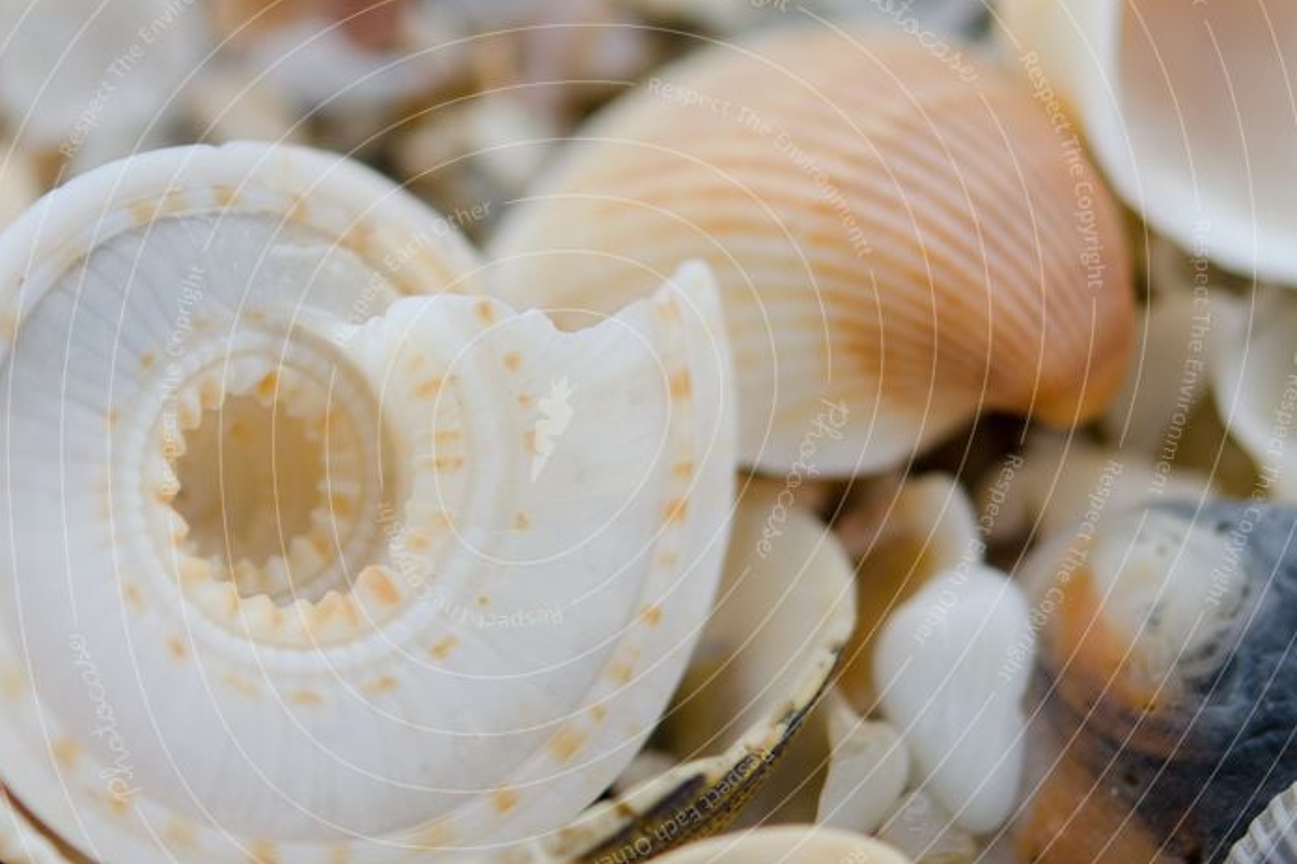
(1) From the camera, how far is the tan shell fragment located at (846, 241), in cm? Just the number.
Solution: 7.7
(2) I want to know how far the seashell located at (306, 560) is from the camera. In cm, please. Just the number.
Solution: 7.5
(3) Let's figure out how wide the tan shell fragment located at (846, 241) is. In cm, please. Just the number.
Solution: 2.1
